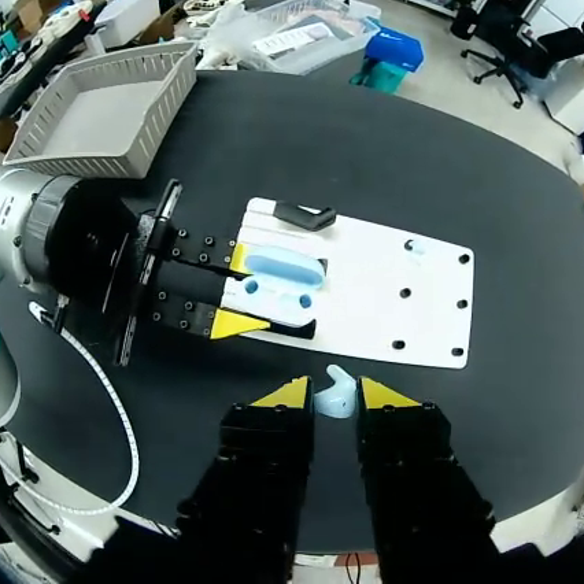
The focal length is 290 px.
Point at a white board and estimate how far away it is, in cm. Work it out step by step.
Location: (365, 317)
Edges: (341, 355), (367, 223)
Apparent size = √((367 − 341)² + (355 − 223)²) = 135 px
Actual size ≈ 15.8 cm
Depth = focal length × actual size ÷ apparent size = 290 × 15.8 ÷ 135 = 33.9 cm
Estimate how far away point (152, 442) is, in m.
0.245
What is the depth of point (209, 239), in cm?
17.6
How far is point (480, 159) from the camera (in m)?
0.428
